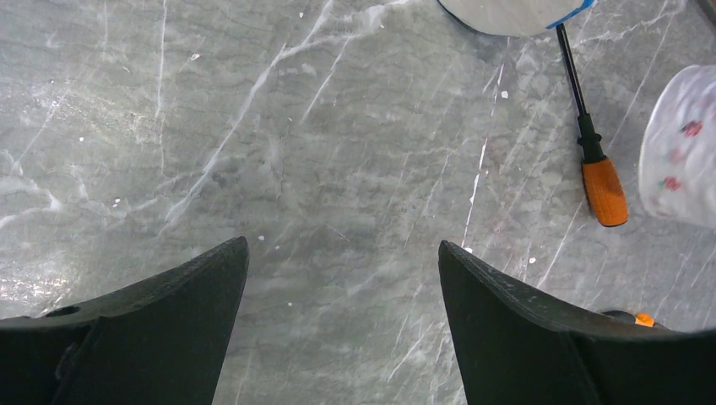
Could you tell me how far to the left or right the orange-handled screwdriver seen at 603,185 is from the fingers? It's 221 mm to the right.
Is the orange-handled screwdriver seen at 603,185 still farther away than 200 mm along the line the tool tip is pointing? No.
